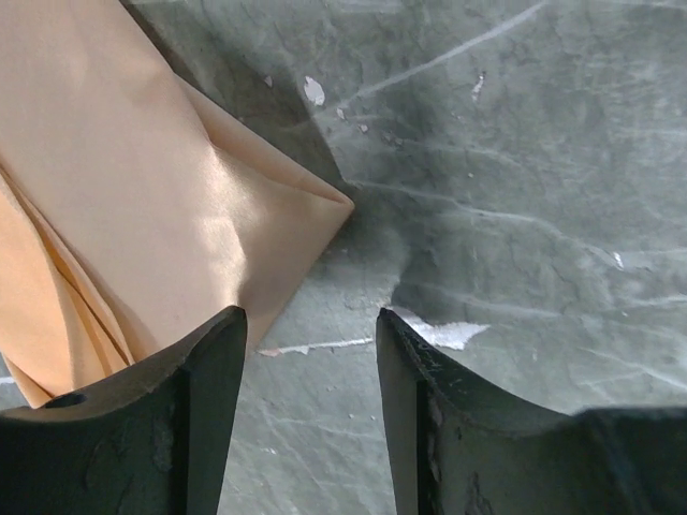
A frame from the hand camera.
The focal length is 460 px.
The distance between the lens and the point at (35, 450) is 4 centimetres.
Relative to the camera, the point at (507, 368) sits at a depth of 15 centimetres.
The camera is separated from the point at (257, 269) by 16 centimetres.
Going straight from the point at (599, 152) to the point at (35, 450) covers 13 centimetres.
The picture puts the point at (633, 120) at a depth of 11 centimetres.
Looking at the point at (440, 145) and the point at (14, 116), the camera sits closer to the point at (440, 145).
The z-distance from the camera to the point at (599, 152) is 12 centimetres.
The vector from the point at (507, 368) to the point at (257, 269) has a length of 9 centimetres.
